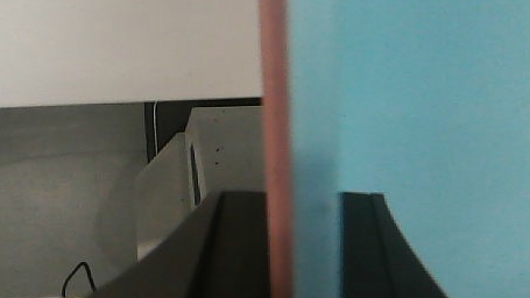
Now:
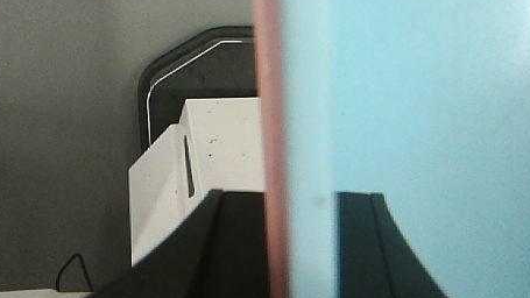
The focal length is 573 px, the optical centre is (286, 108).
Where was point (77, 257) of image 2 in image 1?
[83, 266]
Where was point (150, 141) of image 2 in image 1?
[157, 151]
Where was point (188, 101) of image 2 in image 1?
[194, 110]
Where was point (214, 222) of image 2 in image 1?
on the gripper
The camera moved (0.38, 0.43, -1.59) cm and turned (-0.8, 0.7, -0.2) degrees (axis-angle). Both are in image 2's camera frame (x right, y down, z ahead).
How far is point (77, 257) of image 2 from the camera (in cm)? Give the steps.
Match in image 1: (83, 266)
Lens distortion: small
With the camera's turn undone = (83, 266) rotated by (0.8, -0.7, 0.2) degrees = (75, 257)
Parallax in x = 75 − 77 = -2 px, too small to triangulate
Estimated depth ≈ 98.5 cm
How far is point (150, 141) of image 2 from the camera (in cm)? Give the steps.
Match in image 1: (157, 151)
Lens distortion: small
With the camera's turn undone = (157, 151) rotated by (0.8, -0.7, 0.2) degrees = (150, 143)
Parallax in y = 143 − 141 = 2 px, too small to triangulate
Estimated depth ≈ 101.6 cm
